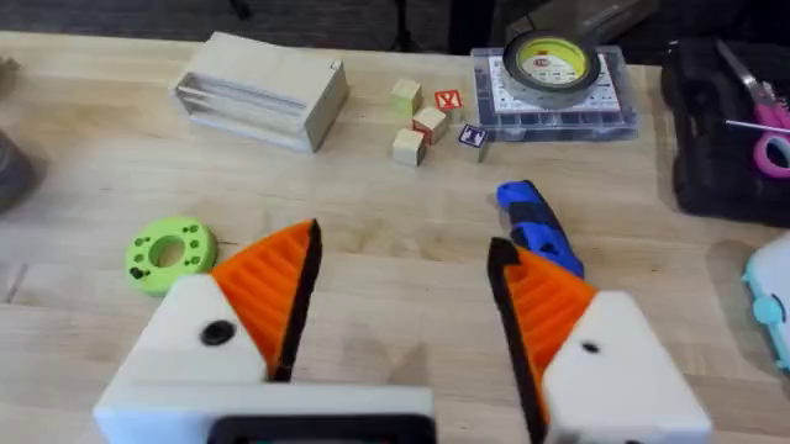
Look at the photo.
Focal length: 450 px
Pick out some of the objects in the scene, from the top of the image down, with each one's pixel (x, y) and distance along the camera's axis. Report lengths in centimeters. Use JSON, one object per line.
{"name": "roll of black tape", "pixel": [544, 69], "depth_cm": 56.5}
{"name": "small wooden block", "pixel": [406, 98], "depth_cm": 55.7}
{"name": "white wooden box", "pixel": [291, 98], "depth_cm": 53.1}
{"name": "small wooden block", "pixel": [449, 102], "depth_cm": 55.0}
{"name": "pink handled scissors", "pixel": [769, 112], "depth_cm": 47.4}
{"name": "clear plastic organizer case", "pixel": [610, 114], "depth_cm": 52.9}
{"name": "small wooden block", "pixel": [432, 122], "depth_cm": 53.4}
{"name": "small wooden block", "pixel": [472, 138], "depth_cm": 52.2}
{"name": "small wooden block", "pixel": [409, 147], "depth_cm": 51.8}
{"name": "black plastic case", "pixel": [715, 173], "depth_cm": 45.5}
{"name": "blue utility knife", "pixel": [536, 228], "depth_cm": 45.6}
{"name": "green plastic ring", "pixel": [200, 249], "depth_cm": 47.2}

